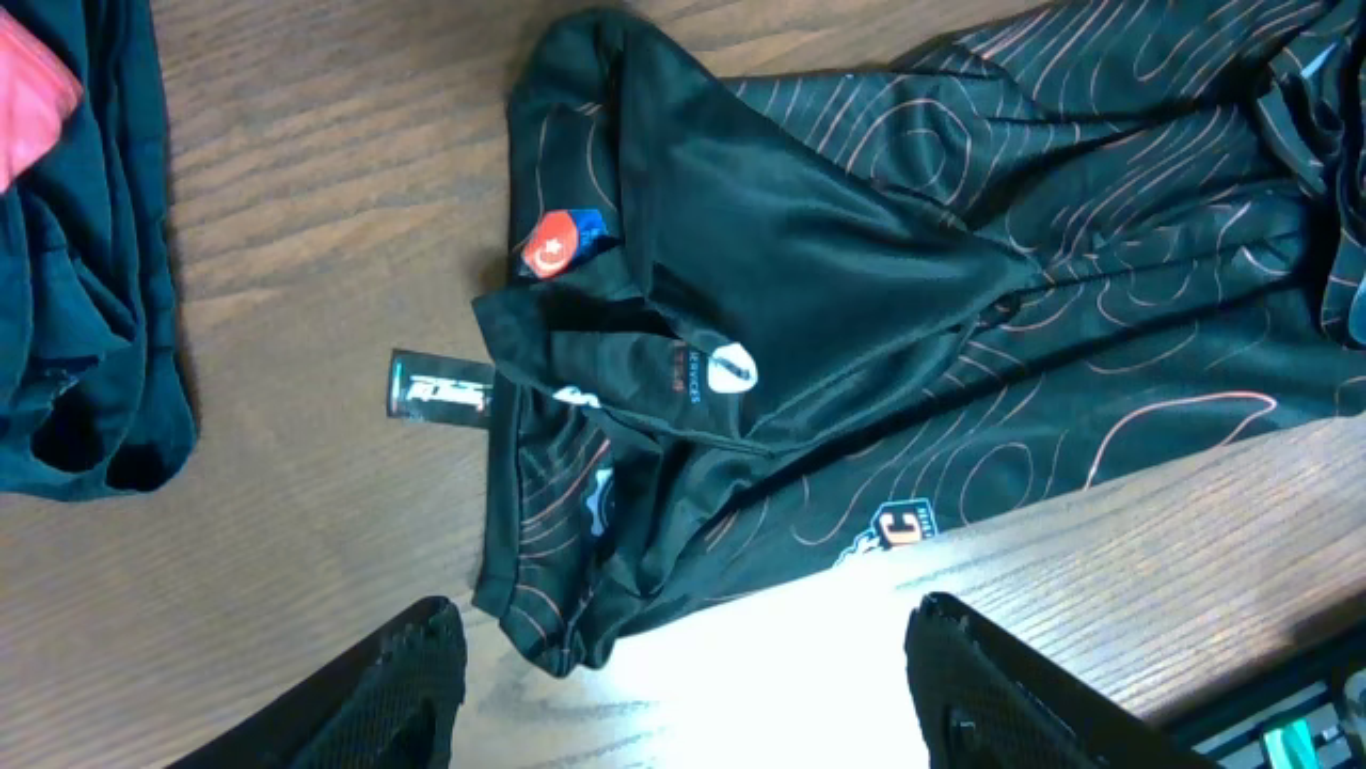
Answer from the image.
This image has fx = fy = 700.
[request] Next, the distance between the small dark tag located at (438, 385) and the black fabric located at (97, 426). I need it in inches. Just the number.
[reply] 5.1
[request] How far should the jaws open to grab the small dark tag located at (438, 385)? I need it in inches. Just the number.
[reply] 1.1
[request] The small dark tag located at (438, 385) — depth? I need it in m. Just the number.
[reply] 0.313
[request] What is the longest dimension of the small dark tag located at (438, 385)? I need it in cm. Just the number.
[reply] 4.5
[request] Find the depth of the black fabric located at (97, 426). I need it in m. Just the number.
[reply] 0.273
